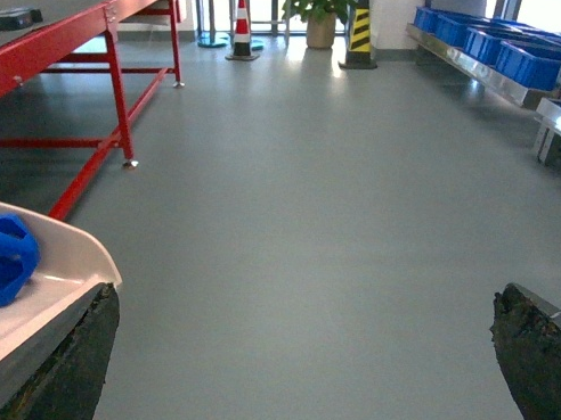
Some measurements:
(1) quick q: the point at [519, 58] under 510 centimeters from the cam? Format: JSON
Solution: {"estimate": true}
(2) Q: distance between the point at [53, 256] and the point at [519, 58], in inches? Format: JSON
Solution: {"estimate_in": 109.9}
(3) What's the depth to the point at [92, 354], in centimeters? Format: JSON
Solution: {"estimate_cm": 8.6}
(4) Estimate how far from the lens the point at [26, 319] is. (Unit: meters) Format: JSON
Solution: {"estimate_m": 0.249}
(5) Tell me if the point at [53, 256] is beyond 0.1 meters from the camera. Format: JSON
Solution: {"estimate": true}
